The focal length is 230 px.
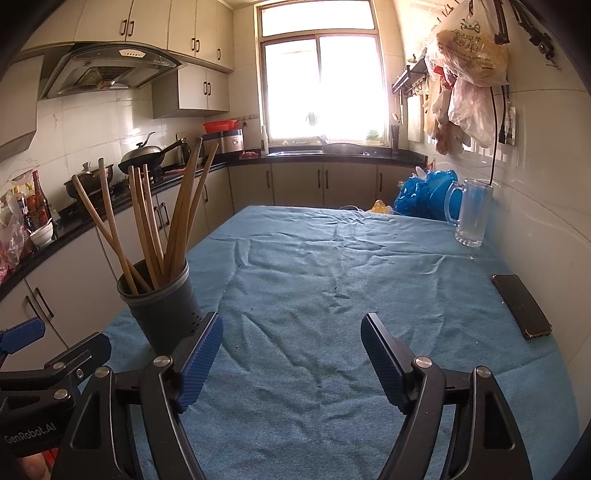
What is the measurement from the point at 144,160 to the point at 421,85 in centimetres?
179.6

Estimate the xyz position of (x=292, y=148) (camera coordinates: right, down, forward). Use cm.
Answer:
(1.0, -97.5, 191.4)

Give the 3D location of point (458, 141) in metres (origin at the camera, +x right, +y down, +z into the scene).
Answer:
(0.746, -0.506, 0.712)

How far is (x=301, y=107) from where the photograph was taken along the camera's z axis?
5.954 ft

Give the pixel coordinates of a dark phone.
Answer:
[521,306]

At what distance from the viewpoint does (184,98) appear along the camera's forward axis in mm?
1252

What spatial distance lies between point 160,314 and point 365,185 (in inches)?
58.33

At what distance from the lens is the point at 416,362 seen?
68mm

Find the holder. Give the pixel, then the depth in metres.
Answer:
(162,306), 0.178 metres

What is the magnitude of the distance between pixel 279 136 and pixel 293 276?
6.710 ft

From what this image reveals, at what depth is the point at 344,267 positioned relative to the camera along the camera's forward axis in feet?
1.227

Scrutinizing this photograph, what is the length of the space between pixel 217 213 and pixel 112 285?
94.4 cm

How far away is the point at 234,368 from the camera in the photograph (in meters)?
0.213

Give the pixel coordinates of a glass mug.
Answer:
(470, 212)

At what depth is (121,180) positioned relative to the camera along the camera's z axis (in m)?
1.187

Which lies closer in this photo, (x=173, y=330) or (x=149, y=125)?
(x=173, y=330)

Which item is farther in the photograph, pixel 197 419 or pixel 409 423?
pixel 197 419

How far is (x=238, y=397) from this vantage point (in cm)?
18.3

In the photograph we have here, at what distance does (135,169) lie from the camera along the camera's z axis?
220 millimetres

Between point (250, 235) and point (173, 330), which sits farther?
point (250, 235)
